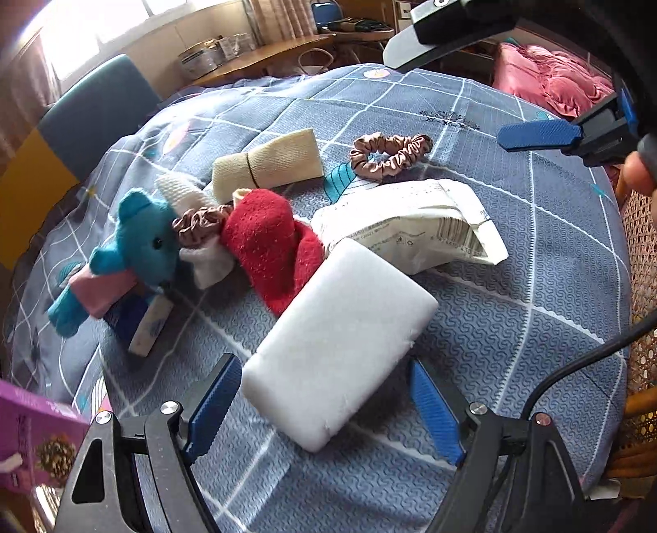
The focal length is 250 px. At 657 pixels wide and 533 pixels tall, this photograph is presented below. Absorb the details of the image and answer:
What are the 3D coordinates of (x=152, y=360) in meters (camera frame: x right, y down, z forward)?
(-0.137, 0.060, 0.164)

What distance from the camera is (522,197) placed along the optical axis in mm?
160

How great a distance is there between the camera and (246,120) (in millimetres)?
295

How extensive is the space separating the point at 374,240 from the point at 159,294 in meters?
0.165

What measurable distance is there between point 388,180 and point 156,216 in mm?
191

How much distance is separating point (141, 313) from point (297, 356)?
13.9 centimetres

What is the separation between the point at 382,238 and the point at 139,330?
0.187m

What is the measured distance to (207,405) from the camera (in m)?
0.075

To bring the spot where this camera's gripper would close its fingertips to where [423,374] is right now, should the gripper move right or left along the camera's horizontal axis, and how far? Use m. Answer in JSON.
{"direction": "right", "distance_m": 0.041}

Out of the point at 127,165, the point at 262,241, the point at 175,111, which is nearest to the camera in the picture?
the point at 262,241

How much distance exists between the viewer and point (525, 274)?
0.132 metres

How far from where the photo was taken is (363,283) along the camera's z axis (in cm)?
11.5

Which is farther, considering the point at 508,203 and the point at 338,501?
the point at 508,203

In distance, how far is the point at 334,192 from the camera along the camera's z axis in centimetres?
20.2

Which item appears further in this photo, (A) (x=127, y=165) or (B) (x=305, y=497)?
(A) (x=127, y=165)

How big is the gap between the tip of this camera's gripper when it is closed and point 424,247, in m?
0.082

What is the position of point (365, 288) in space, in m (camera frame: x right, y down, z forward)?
(0.019, 0.001, 0.114)

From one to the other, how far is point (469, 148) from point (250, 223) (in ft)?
0.744

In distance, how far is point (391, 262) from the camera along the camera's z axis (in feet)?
0.475

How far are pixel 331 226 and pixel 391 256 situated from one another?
0.040 metres

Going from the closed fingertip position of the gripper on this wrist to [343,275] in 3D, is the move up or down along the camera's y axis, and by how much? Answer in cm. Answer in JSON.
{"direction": "up", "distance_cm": 4.0}

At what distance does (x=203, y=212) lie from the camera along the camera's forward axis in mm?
160

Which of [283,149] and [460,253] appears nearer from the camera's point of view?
[460,253]

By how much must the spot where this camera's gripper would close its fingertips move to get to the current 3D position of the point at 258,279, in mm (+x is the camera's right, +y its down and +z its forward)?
(-40, -39, 25)

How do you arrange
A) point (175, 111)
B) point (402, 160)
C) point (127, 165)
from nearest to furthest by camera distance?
point (402, 160), point (127, 165), point (175, 111)

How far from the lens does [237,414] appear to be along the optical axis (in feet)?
0.442

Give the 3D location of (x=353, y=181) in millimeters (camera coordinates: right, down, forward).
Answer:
(26, -92, 205)
